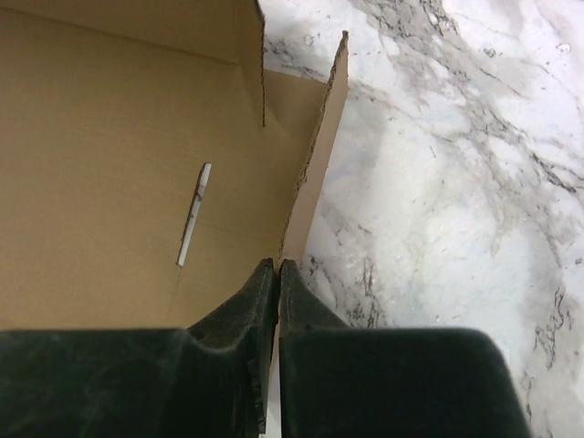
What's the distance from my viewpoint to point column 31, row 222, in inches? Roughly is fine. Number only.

8

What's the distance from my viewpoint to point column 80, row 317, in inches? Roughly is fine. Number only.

8

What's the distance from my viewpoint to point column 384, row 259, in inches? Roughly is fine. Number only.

8

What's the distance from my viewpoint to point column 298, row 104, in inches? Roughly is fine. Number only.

8

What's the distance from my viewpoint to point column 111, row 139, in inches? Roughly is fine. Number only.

8

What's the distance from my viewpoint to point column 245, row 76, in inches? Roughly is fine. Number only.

8

